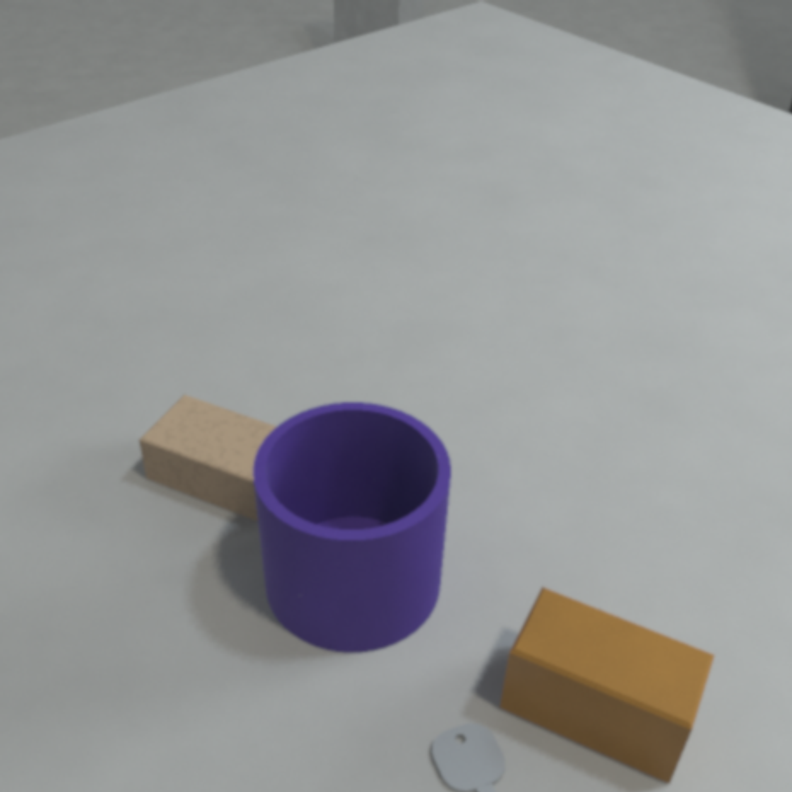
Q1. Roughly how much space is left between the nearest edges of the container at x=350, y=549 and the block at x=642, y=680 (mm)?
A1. About 42 millimetres.

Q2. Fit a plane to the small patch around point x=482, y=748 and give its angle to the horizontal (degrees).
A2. About 0°.

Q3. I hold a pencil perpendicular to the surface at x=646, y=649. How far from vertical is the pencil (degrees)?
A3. About 0°.

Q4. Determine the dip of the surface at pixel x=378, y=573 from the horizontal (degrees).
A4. About 90°.

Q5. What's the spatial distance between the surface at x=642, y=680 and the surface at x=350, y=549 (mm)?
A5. About 111 millimetres.

